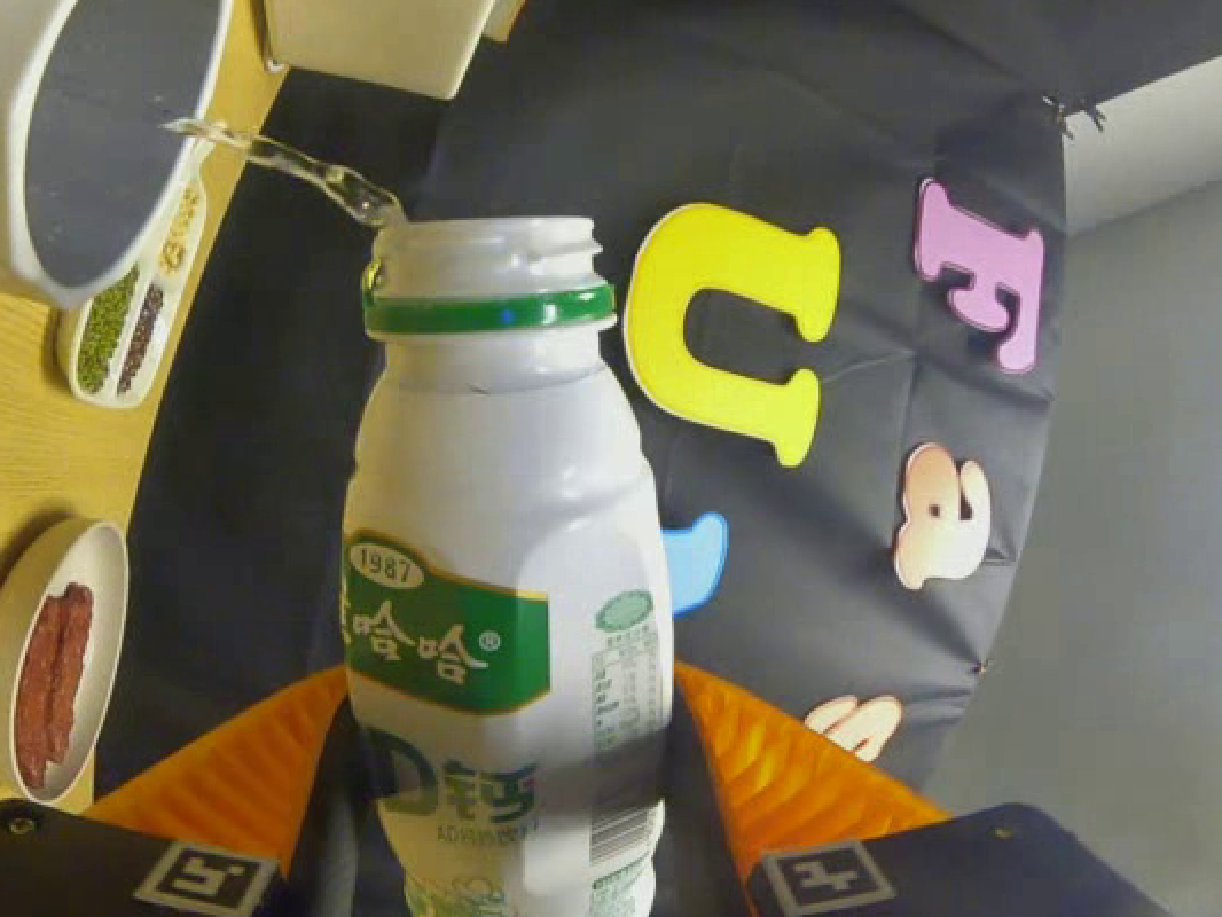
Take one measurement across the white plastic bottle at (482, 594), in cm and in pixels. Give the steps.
Actual span ≈ 4.8 cm
Edge pixels: (340, 594), (666, 594)
Apparent span = 666 − 340 = 326 px
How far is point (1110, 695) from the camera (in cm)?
163.7
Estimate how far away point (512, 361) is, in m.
0.097
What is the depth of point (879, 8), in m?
1.209
